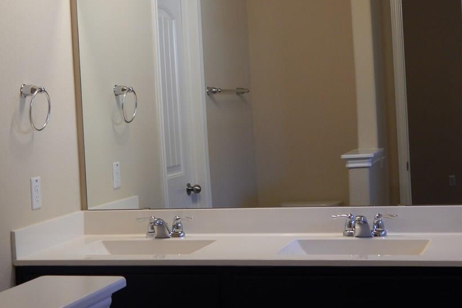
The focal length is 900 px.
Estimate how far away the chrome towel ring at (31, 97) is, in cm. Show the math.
Edges: (23, 83), (40, 131)
Actual size ≈ 18.2 cm
Size in the image = √((40 - 23)² + (131 - 83)²) = 51 px
Depth = focal length · actual size / size in the image = 900 · 18.2 / 51 = 321.2 cm
